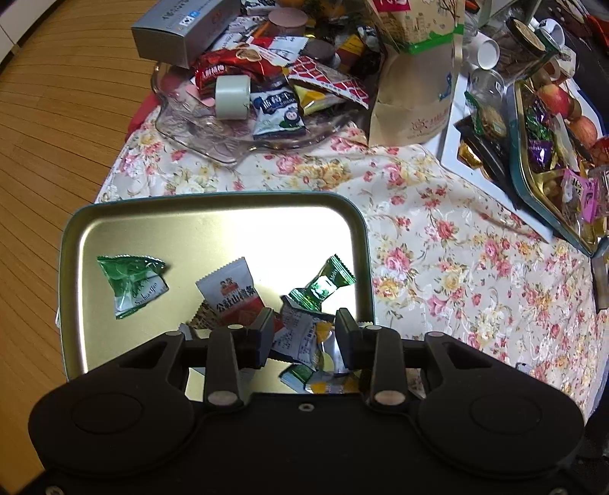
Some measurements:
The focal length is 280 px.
Give me the depth of the point at (502, 358).
=> 11.6 inches
Depth of the point at (422, 252) from the viewer?
=> 11.6 inches
Which object has the greater depth, the point at (128, 131) or the point at (112, 116)?
=> the point at (112, 116)
Estimate the real-world distance between the point at (112, 116) and the point at (128, 131).
=> 18.7 inches
